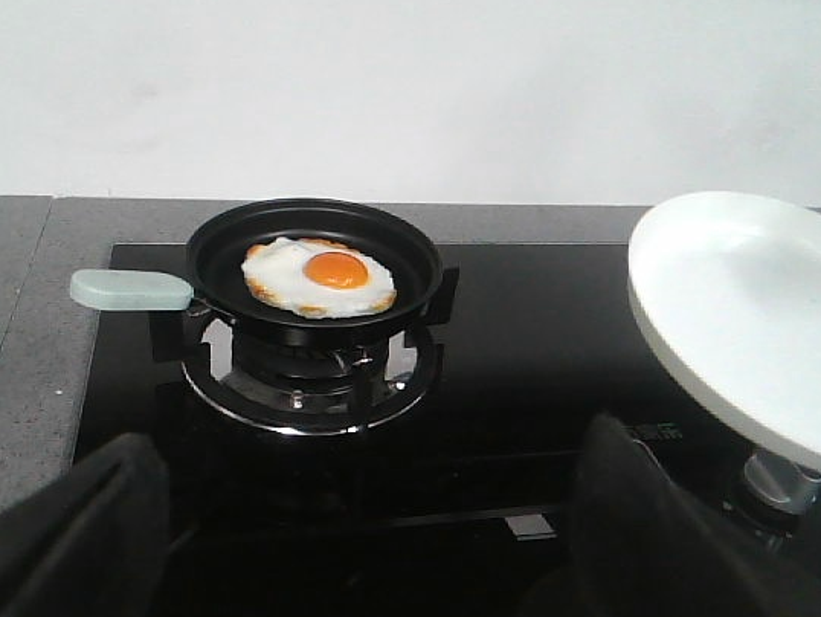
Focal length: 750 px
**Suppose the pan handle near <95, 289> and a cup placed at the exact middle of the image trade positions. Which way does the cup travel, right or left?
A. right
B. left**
B

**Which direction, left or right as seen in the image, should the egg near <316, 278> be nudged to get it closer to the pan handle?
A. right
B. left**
B

